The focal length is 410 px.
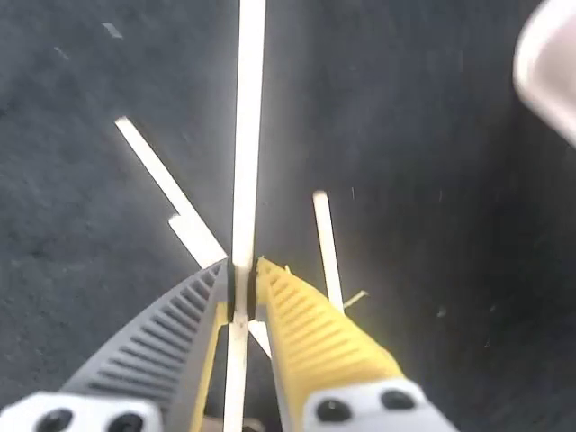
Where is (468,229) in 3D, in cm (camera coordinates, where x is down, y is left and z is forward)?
(0.8, -8.0, 17.4)

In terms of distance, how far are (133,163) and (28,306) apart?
8.5cm

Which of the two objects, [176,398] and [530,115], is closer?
[176,398]

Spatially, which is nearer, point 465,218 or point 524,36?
point 524,36

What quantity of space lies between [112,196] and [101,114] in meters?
0.032

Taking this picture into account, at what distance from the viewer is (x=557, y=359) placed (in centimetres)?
20.6

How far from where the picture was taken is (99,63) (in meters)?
0.142

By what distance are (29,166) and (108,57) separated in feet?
0.173

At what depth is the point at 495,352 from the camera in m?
0.202

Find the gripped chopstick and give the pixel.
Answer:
(247, 136)

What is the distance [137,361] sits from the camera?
8.6cm

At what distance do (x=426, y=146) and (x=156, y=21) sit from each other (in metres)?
0.107

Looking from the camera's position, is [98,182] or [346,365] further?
[98,182]

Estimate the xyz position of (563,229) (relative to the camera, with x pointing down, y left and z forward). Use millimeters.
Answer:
(8, -122, 175)

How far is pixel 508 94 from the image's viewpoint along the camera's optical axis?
0.151 m

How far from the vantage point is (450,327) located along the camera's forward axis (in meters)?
0.194

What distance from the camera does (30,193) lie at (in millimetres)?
160

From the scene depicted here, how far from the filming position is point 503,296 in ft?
0.618
